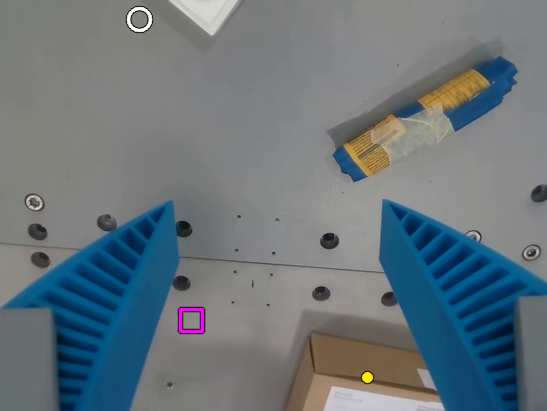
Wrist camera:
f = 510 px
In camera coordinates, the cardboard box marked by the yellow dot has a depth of 0.49 meters.
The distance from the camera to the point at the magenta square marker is 0.53 meters.
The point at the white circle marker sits 0.40 meters from the camera.
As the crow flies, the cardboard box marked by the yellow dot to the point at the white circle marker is 0.37 meters.
